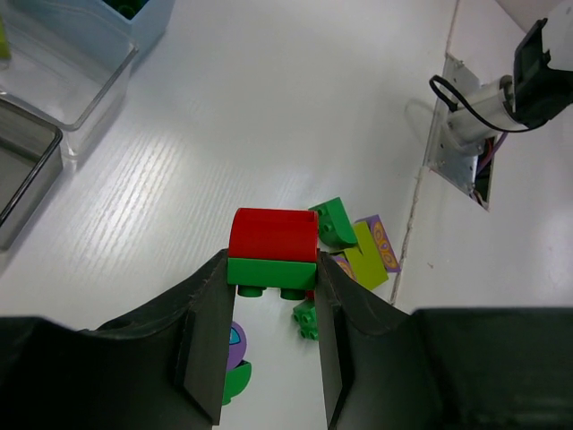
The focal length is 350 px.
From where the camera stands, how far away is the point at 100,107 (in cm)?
24.6

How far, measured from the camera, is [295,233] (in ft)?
0.416

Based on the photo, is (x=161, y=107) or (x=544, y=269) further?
(x=544, y=269)

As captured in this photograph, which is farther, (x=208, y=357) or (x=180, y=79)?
(x=180, y=79)

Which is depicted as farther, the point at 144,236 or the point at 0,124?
the point at 144,236

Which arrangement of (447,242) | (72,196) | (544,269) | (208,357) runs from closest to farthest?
(208,357), (72,196), (447,242), (544,269)

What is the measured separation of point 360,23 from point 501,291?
0.402 m

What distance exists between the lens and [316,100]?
387mm

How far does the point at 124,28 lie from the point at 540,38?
396 millimetres

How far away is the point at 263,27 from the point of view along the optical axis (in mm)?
372

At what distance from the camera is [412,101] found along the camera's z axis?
1.526ft

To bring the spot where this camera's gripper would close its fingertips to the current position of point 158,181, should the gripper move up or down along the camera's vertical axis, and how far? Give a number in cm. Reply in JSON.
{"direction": "up", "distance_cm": 4.7}

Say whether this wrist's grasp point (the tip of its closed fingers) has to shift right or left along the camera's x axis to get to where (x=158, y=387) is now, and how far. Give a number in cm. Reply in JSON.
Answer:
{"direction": "left", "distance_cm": 1.7}

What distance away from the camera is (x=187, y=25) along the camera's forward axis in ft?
1.085

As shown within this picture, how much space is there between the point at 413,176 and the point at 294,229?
350mm

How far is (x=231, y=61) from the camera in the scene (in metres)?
0.346

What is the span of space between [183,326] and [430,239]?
1.311 ft

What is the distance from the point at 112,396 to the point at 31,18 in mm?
323

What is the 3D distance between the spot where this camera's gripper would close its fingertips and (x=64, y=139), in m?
0.162

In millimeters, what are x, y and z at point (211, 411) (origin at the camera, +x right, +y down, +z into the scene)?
(-23, 57, 101)

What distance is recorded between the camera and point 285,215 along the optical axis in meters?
0.135

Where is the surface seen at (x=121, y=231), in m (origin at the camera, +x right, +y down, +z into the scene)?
(-0.131, 0.012, 0.270)

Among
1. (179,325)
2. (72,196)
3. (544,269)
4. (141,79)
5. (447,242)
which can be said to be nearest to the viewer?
(179,325)

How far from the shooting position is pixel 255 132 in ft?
1.127

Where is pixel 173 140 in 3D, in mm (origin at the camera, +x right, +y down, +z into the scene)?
(-101, -65, 303)

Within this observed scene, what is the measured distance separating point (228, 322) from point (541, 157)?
66.6cm

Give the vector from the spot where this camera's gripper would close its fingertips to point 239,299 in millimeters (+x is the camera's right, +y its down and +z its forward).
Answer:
(-37, 55, 155)
